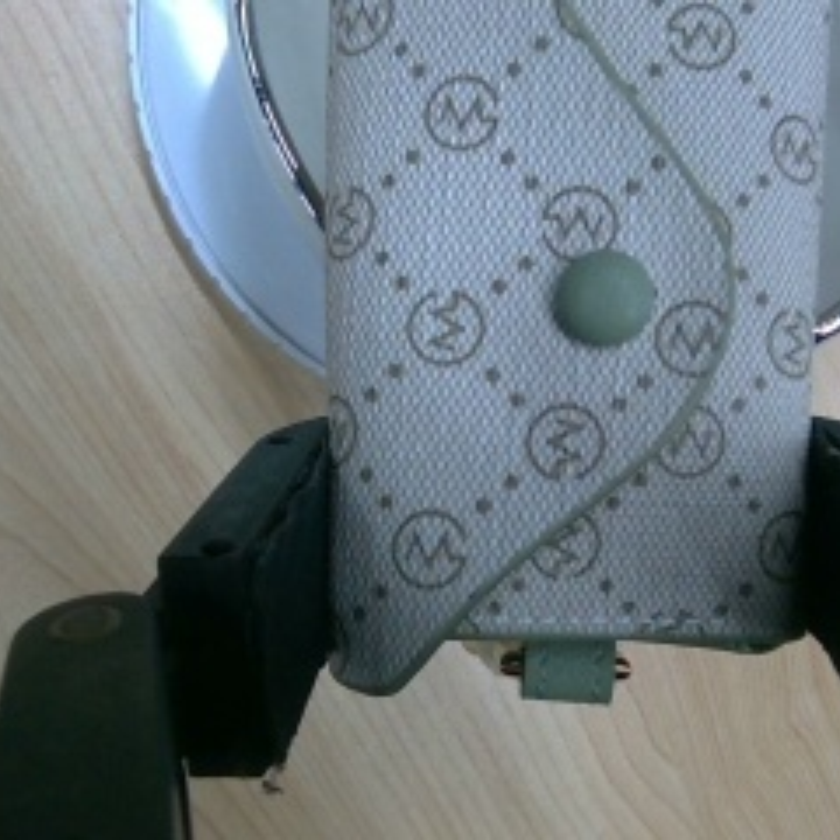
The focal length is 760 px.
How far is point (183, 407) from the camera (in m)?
0.185
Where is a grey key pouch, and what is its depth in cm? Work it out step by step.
Location: (572, 330)
Edge pixels: (329, 337), (808, 354)
Apparent size = sqrt((808 - 329)**2 + (354 - 337)**2) = 479 px
Real size ~ 5.4 cm
Depth = focal length * real size / apparent size = 760 * 5.4 / 479 = 8.6 cm
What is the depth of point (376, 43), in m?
0.081
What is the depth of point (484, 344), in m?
0.083
